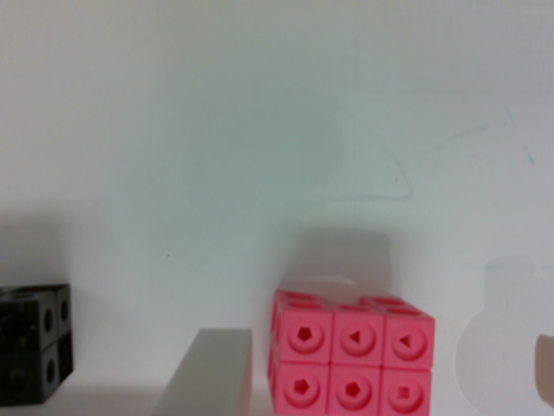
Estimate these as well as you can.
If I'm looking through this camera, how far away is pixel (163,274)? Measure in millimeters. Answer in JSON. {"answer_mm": 232}
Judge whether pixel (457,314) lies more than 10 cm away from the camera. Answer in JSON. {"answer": true}
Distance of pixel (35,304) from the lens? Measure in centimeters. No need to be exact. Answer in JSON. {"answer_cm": 19}
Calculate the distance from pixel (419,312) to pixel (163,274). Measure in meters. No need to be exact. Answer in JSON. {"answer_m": 0.11}
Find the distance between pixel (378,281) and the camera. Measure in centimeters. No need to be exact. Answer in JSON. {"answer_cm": 24}
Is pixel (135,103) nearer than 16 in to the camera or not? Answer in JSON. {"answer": true}
